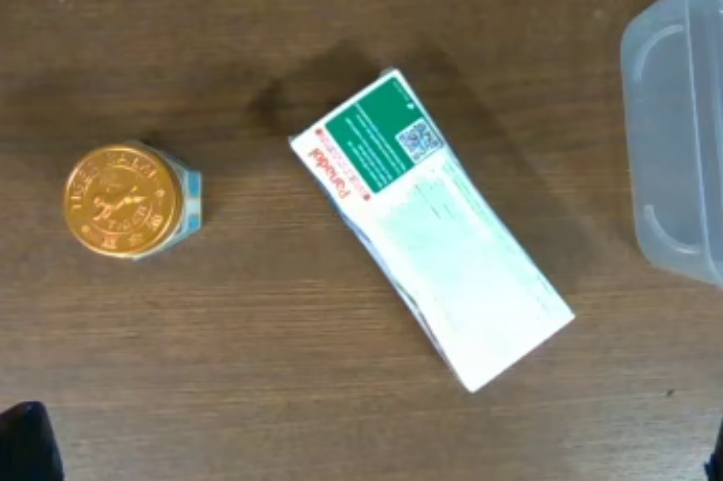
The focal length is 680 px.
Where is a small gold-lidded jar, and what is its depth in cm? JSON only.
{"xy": [132, 191], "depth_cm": 23.3}
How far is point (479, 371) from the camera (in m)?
0.27
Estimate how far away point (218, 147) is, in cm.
28.8
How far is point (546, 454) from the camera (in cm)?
29.6
